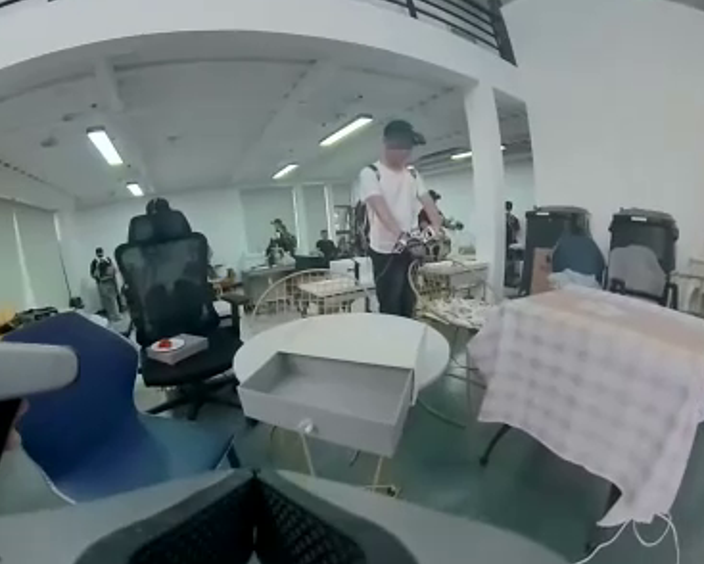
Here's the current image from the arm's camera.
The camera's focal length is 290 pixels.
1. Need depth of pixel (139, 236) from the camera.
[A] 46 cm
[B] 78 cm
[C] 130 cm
C
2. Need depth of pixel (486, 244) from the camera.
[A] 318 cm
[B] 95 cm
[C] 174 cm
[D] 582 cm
A
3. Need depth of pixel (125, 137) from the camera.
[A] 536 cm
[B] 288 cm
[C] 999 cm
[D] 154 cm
B
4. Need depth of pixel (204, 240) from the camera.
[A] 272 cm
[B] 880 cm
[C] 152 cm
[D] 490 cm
C
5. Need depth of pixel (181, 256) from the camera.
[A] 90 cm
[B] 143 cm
B
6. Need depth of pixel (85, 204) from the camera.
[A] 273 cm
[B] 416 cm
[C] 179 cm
B
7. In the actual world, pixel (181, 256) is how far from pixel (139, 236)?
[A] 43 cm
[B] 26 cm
B
